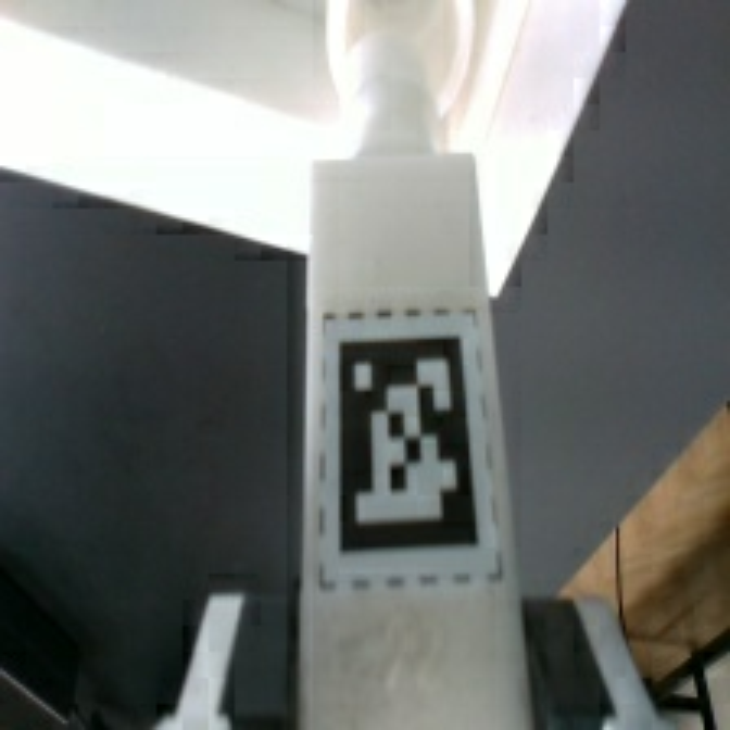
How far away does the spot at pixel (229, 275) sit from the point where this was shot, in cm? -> about 19.9 centimetres
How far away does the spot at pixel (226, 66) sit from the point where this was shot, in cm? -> about 12.9 centimetres
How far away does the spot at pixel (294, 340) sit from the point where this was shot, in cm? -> about 21.9 centimetres
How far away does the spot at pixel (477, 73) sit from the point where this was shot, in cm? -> about 12.2 centimetres
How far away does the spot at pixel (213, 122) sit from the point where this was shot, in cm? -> about 12.9 centimetres
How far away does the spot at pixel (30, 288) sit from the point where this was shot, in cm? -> about 20.1 centimetres
